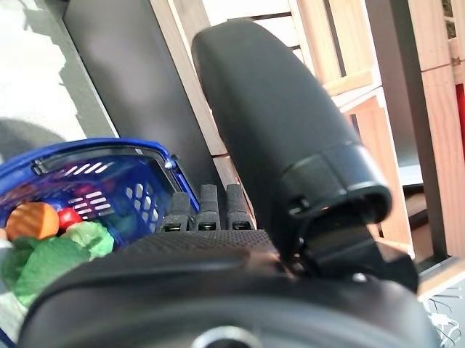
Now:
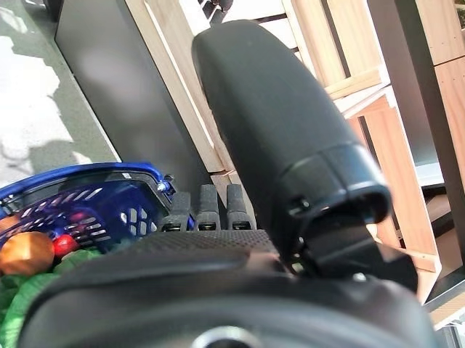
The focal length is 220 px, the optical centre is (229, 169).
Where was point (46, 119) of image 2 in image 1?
[52, 97]
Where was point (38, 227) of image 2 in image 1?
[43, 198]
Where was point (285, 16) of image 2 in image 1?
[290, 14]
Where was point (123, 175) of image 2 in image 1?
[136, 150]
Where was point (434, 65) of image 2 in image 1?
[421, 71]
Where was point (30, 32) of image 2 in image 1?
[38, 9]
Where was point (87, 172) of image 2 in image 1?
[104, 145]
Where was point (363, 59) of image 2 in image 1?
[359, 60]
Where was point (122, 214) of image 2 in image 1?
[128, 189]
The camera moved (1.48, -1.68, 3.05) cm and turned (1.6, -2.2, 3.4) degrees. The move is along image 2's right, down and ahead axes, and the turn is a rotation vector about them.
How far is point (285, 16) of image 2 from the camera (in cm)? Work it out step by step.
Same point in image 1: (290, 14)
Lens distortion: small
Corrected for the turn = (290, 14) rotated by (-1.6, 2.2, -3.4) degrees = (289, 18)
Shift in x = 289 - 285 = 4 px, too small to triangulate
Depth: about 47.6 cm
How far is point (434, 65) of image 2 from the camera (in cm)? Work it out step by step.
Same point in image 1: (421, 71)
Lens distortion: small
Corrected for the turn = (421, 71) rotated by (-1.6, 2.2, -3.4) degrees = (428, 63)
Shift in x = 428 - 434 = -6 px, too small to triangulate
Depth: about 38.5 cm
